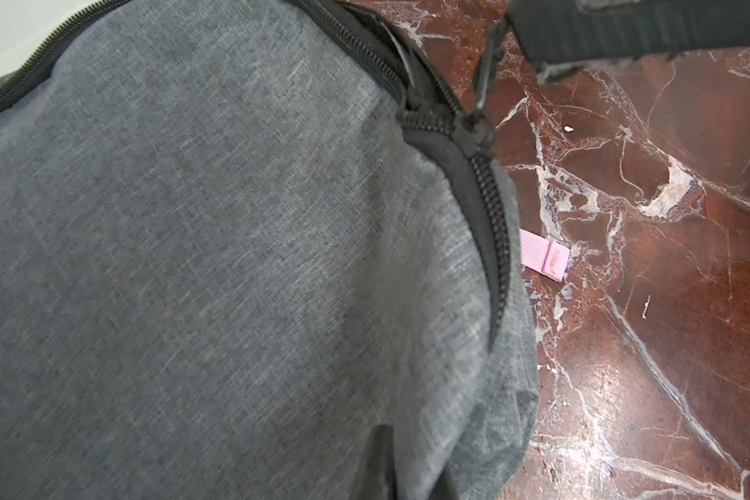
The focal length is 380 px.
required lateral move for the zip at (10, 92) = Left.
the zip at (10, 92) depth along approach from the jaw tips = 4.4in.
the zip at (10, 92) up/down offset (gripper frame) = 2.5in up.
